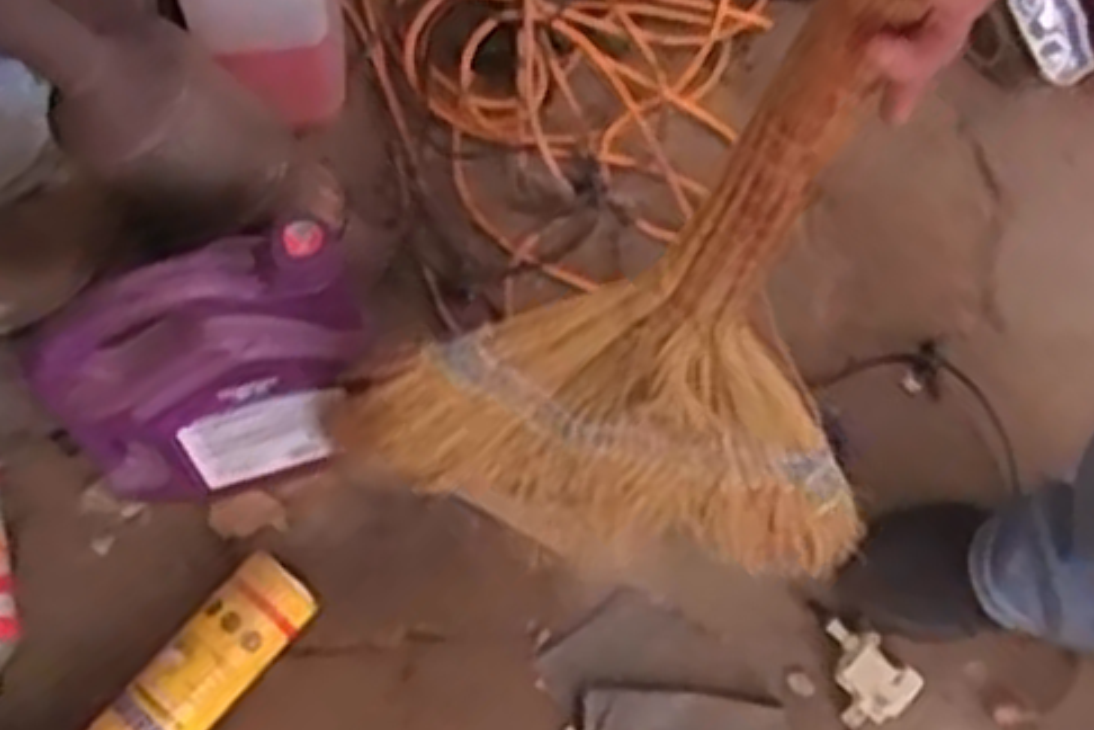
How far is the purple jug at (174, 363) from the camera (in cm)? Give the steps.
Edges: (39, 402), (359, 295)
Actual size ~ 24.7 cm
Apparent size = sqrt((359 - 39)**2 + (402 - 295)**2) = 337 px
Focal length ~ 1560 px
Distance = focal length * actual size / apparent size = 1560 * 24.7 / 337 = 114.3 cm
